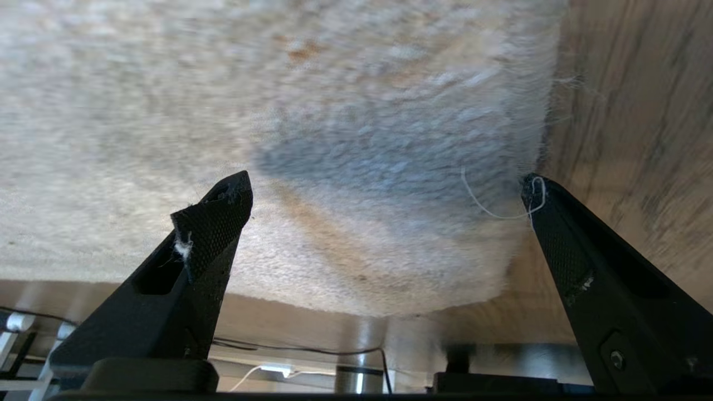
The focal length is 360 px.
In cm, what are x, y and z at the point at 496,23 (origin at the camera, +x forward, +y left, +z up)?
(8.9, -3.5, 4.6)

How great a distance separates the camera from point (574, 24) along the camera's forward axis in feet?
0.295

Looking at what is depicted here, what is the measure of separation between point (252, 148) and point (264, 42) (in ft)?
0.134

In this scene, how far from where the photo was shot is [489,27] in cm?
9.0

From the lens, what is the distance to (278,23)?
8.8cm

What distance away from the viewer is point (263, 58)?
0.096 metres

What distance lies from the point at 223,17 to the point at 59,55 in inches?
2.18

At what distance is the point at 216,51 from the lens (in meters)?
0.096

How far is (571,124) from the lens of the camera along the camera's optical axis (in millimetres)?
115

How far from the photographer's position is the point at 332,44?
0.091 meters

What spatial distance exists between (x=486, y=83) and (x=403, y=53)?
27mm

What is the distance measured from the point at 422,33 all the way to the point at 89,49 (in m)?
0.091

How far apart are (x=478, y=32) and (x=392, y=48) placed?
0.073 feet

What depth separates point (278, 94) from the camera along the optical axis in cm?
10.5

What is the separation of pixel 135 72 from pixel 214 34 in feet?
0.098

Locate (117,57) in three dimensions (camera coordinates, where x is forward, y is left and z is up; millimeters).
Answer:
(100, 65, 42)

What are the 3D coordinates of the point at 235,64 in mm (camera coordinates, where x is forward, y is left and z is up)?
(98, 32, 39)

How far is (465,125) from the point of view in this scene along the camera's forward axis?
4.40 inches
